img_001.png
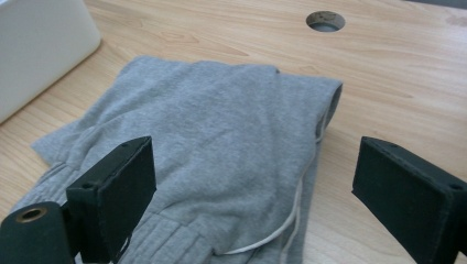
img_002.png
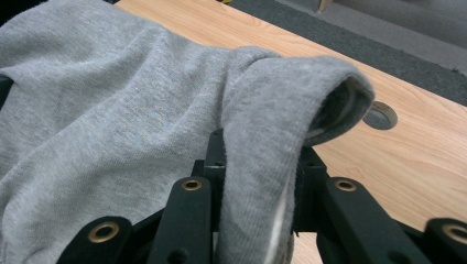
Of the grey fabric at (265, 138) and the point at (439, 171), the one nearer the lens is the grey fabric at (265, 138).
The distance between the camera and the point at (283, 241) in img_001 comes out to 0.15m.
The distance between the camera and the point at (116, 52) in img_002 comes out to 0.13m.
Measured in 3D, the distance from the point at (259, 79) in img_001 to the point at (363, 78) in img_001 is 0.14m.
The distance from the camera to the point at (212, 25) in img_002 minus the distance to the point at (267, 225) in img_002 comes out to 0.39m.
